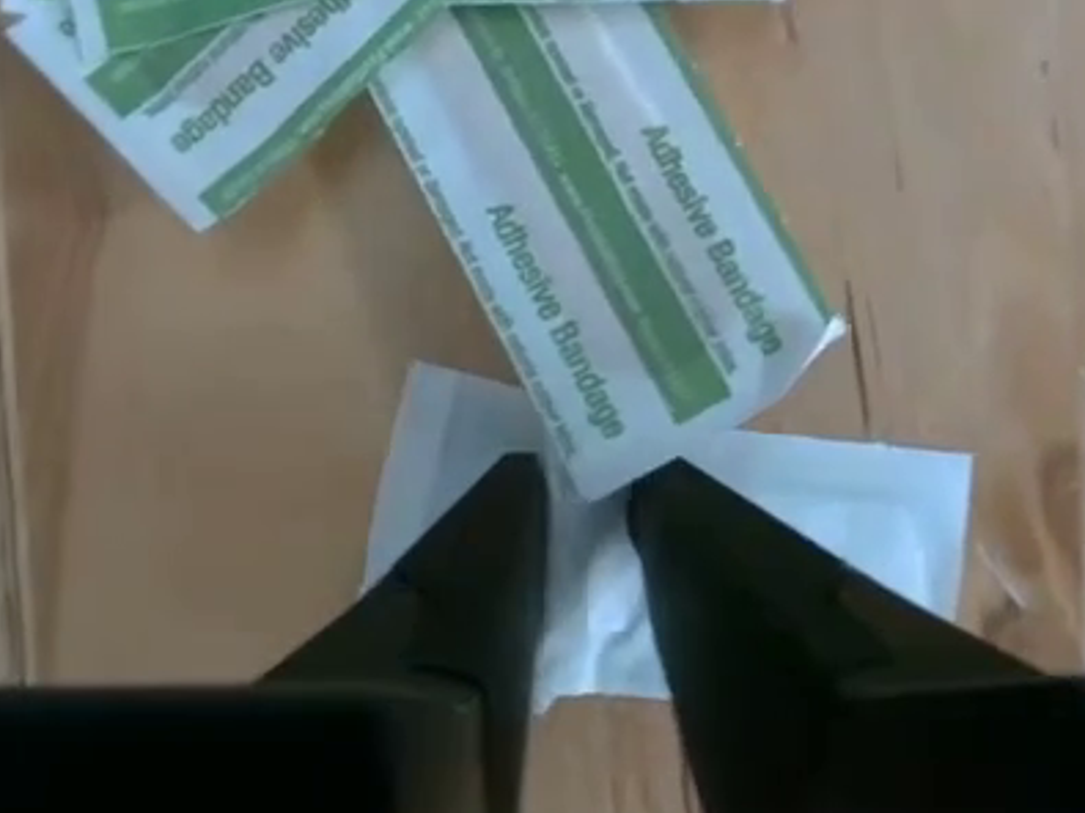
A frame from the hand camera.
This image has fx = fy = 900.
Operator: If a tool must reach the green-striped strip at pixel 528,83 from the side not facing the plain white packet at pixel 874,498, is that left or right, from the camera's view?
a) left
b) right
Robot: a
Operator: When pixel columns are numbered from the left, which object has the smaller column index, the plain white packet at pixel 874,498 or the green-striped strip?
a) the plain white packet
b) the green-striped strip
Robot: b
